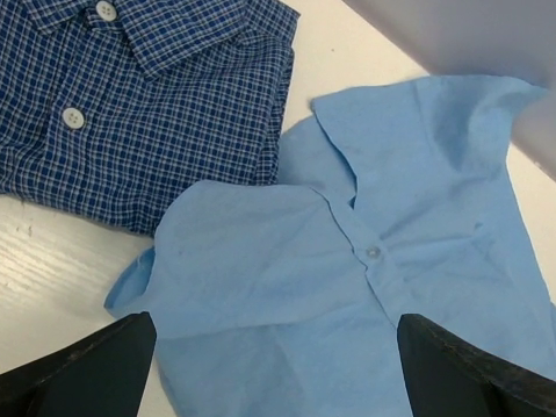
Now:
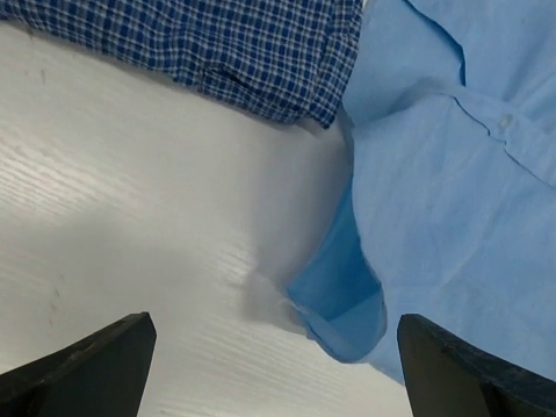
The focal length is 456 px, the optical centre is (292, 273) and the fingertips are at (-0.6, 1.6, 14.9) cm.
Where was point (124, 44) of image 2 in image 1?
[92, 210]
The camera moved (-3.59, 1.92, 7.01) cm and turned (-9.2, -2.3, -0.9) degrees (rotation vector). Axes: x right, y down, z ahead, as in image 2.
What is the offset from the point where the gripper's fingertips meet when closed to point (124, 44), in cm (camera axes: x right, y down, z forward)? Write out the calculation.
Same point in image 1: (92, 210)
Lens distortion: small
Corrected for the turn = (92, 210) rotated by (9.2, 2.3, 0.9) degrees = (108, 132)
Shift in y = 132 - 44 = 88 px
Pixels from centre = 132 - 273 = -141 px
Depth = (focal length · move down - pixels from centre · move ahead) / shift = (456 · 1.92 - (-141) · 7.01) / 88 = (875.52 - (-988.41)) / 88 = 1863.93 / 88 = 21.2 cm
Right of the camera ≈ -7.9 cm
Down from the camera ≈ -10.8 cm
From the fingertips = (right, down, depth) - fingertips = (-7.9, -10.8, 21.2) - (-0.6, 1.6, 14.9) = (-7.3, -12.4, 6.3) cm
Would closing now pinch that exact spot? no
